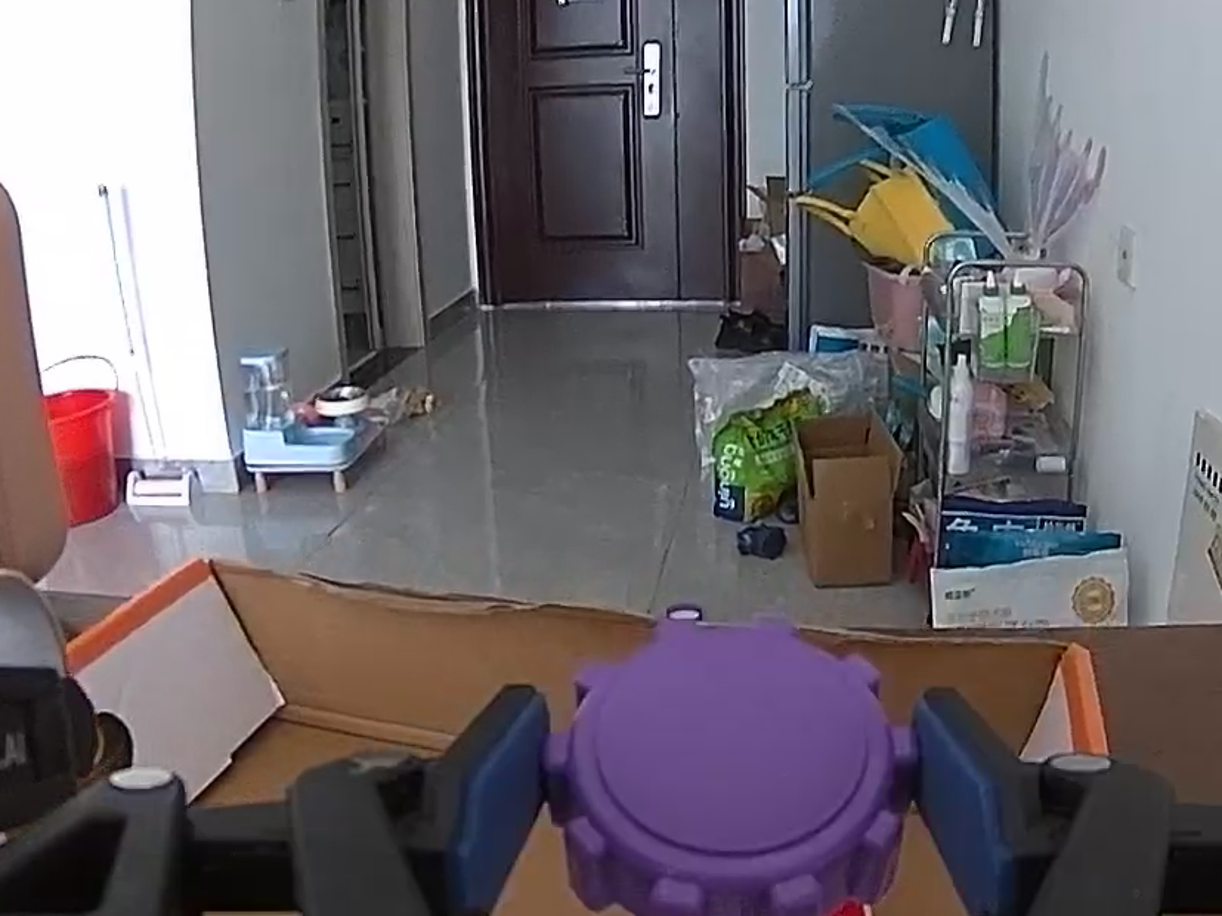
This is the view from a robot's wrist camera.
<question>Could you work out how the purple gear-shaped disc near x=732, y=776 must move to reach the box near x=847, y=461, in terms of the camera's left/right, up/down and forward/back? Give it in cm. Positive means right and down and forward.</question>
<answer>[+22.2, -2.0, +200.4]</answer>
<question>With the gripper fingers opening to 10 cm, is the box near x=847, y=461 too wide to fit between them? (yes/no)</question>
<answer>Yes</answer>
